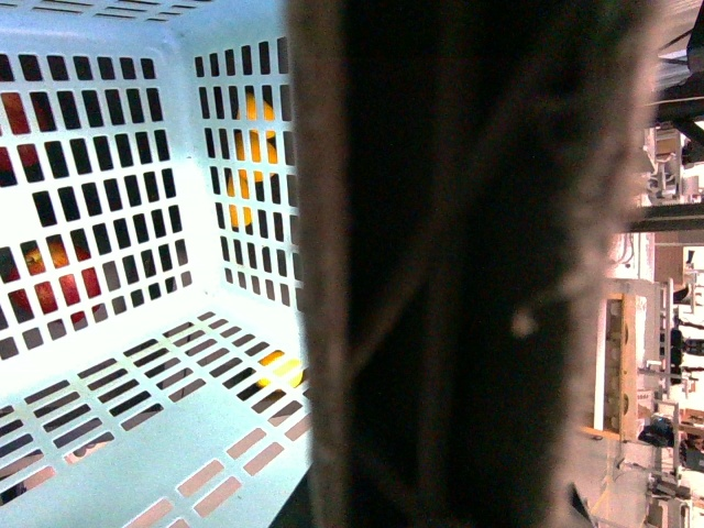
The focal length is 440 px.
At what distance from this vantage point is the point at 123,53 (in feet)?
0.875

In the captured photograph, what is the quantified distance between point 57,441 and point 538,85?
11.63 inches

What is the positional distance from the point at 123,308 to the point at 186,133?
13.2cm

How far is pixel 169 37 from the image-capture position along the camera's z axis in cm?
27.9

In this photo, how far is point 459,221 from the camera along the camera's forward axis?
0.253ft

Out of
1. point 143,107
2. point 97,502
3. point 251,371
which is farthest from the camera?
point 251,371

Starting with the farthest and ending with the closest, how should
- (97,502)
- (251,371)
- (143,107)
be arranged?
1. (251,371)
2. (143,107)
3. (97,502)

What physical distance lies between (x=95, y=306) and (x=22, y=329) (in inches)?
1.67

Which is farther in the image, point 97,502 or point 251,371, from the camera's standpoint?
point 251,371

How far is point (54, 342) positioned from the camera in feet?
0.926

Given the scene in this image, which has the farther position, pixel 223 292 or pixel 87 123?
pixel 223 292

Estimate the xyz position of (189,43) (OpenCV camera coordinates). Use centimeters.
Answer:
(-10.4, -14.5, 28.0)

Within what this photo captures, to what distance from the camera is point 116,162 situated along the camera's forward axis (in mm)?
254

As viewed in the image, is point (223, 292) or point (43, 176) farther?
point (223, 292)

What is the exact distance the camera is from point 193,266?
0.346 m

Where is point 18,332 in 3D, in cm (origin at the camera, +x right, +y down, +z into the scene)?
(-20.5, 3.9, 26.7)

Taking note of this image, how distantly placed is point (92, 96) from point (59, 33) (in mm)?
34

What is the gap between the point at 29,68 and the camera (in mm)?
233

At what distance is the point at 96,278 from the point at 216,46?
17.1cm

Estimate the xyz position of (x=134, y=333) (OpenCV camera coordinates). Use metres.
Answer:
(-0.159, 0.047, 0.320)

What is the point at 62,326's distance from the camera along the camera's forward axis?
0.286 m

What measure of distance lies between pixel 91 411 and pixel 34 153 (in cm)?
15.4

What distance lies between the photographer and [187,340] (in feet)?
1.114
